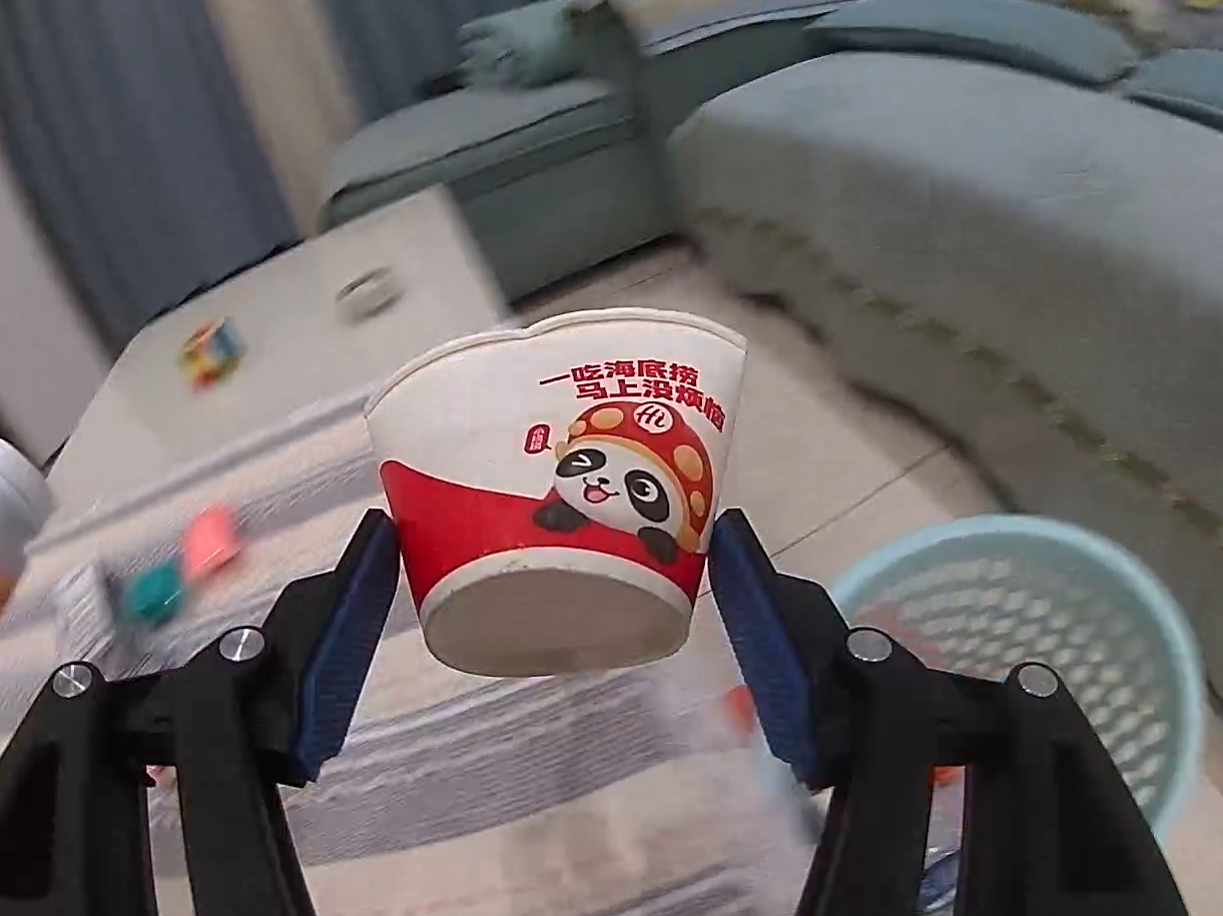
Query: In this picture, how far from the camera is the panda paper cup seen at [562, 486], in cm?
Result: The panda paper cup seen at [562, 486] sits about 10.3 cm away.
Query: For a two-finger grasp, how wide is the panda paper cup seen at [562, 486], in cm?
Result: It's about 6.4 cm across.
